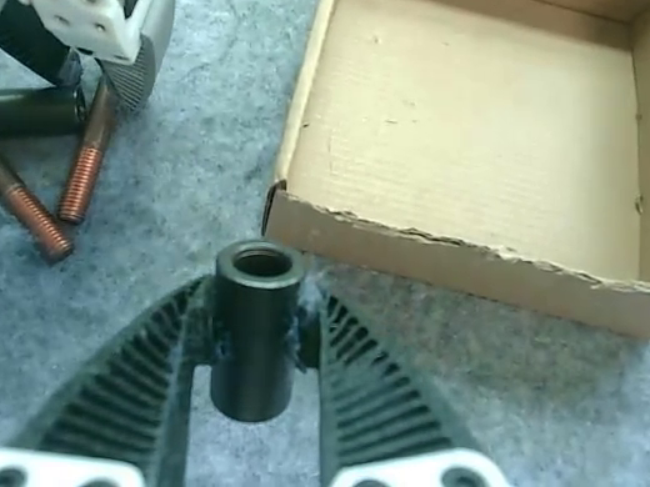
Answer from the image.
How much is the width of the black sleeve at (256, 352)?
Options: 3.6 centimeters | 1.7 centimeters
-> 1.7 centimeters
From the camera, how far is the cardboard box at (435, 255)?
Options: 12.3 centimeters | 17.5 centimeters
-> 17.5 centimeters
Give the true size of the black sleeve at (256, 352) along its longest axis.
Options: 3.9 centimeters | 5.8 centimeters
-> 3.9 centimeters
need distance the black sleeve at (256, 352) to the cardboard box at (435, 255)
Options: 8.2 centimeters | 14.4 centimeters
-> 8.2 centimeters
